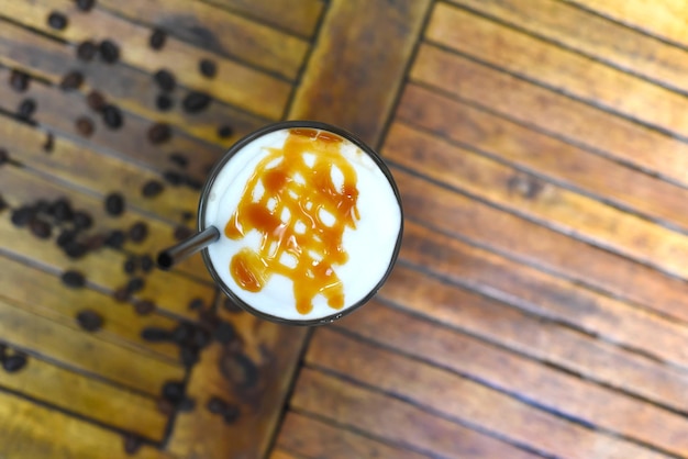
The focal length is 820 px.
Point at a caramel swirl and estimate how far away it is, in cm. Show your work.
Position in the image: (297, 219)
Edge pixels: (297, 309), (312, 131)
Size in the image = sqrt((312 - 297)^2 + (309 - 131)^2) = 179 px
Real size ≈ 6.9 cm
Distance = focal length * real size / size in the image = 820 * 6.9 / 179 = 31.6 cm
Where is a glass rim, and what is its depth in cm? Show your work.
Position in the image: (239, 148)
Edge pixels: (296, 120), (296, 324)
Size in the image = 324 - 120 = 204 px
Real size ≈ 8.3 cm
Distance = focal length * real size / size in the image = 820 * 8.3 / 204 = 33.4 cm
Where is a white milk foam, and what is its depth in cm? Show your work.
Position in the image: (356, 241)
Edge pixels: (204, 219), (396, 241)
Size in the image = sqrt((396 - 204)^2 + (241 - 219)^2) = 193 px
Real size ≈ 7.6 cm
Distance = focal length * real size / size in the image = 820 * 7.6 / 193 = 32.3 cm
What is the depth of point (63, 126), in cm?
43.7
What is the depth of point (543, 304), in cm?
43.7
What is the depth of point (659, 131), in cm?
44.0
